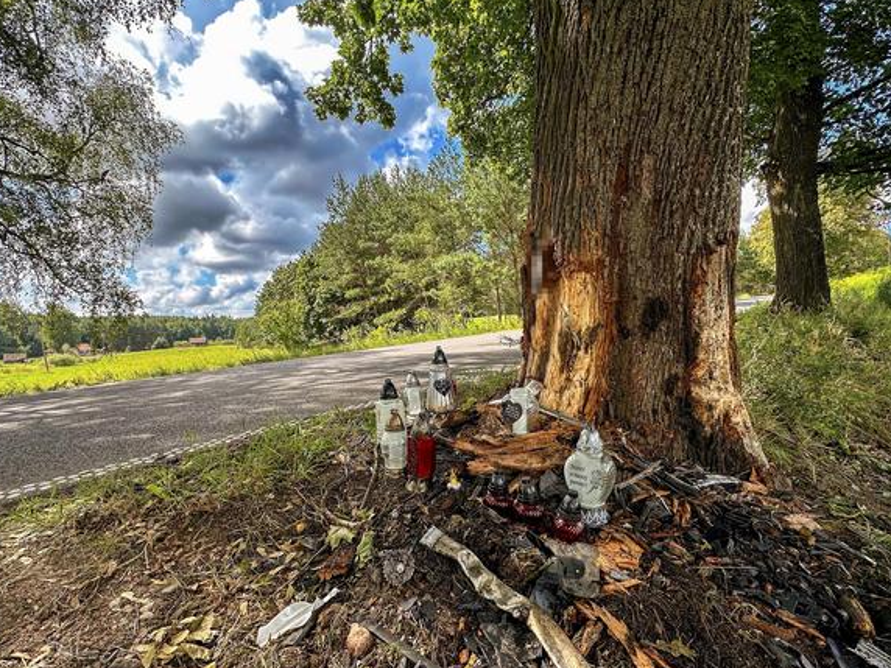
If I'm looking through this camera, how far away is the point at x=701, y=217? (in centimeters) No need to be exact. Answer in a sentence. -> From where the picture was taken, the point at x=701, y=217 is about 141 centimeters away.
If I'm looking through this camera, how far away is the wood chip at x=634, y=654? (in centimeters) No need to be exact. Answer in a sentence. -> From where the picture was taken, the wood chip at x=634, y=654 is about 91 centimeters away.
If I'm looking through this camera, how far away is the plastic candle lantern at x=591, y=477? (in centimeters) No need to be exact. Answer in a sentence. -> From where the picture was taken, the plastic candle lantern at x=591, y=477 is about 119 centimeters away.
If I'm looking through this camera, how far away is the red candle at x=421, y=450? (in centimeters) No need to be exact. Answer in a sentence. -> From where the picture was taken, the red candle at x=421, y=450 is about 138 centimeters away.
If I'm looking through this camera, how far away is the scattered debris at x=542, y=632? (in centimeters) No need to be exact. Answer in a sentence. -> From where the picture was taken, the scattered debris at x=542, y=632 is about 93 centimeters away.
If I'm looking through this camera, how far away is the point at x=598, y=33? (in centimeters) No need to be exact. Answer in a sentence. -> From where the picture was taken, the point at x=598, y=33 is about 139 centimeters away.
